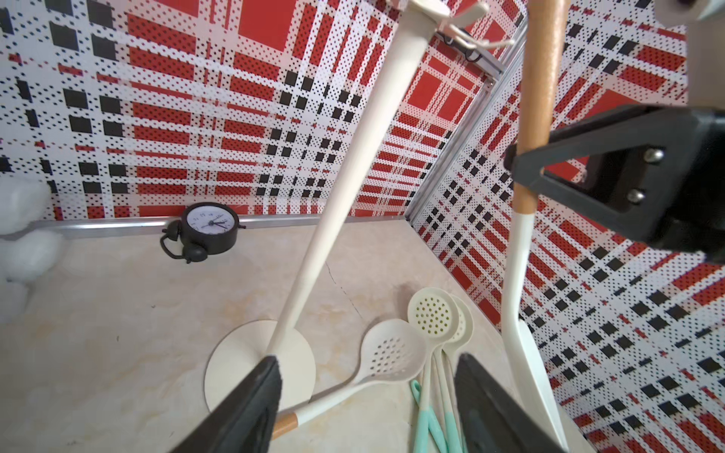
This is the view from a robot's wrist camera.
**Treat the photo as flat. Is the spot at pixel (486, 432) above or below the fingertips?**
In the photo, the spot at pixel (486, 432) is below the fingertips.

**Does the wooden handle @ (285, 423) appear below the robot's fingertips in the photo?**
Yes.

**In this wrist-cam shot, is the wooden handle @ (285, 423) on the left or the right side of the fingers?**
It's left for the wooden handle @ (285, 423).

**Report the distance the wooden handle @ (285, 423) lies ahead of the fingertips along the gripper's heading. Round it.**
I'd say 0.11 meters.

